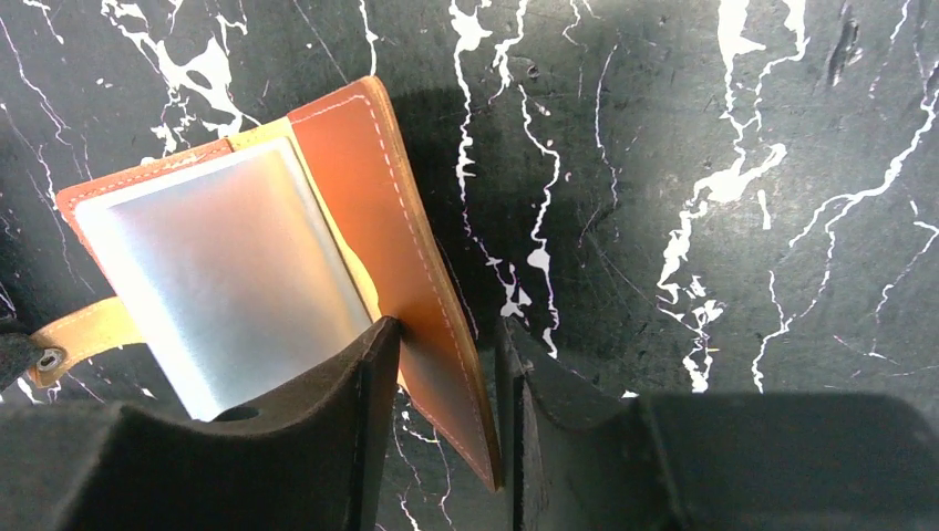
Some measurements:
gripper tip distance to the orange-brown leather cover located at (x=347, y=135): 63 millimeters
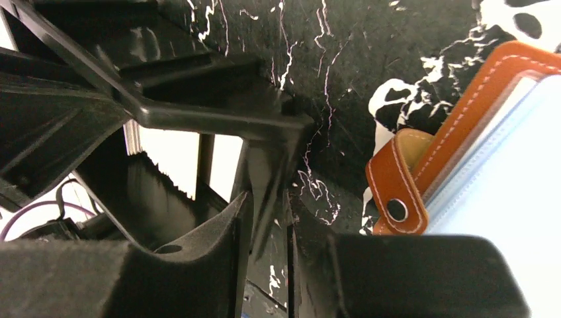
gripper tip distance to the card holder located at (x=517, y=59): 113 millimeters
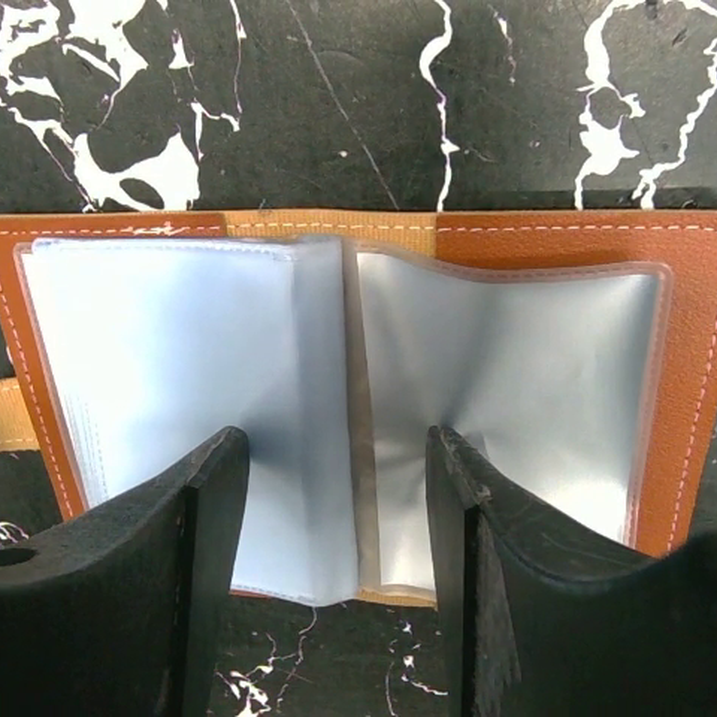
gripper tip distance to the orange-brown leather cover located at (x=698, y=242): 86 millimeters
